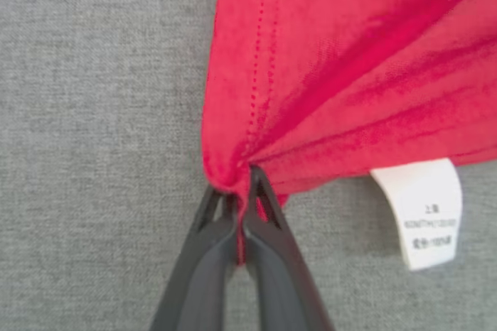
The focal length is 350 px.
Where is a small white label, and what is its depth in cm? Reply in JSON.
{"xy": [421, 185], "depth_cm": 9.8}
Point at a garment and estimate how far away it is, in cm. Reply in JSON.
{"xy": [458, 15], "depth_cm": 10.9}
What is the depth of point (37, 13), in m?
0.119
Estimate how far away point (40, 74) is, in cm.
11.4
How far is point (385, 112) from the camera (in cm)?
10.7
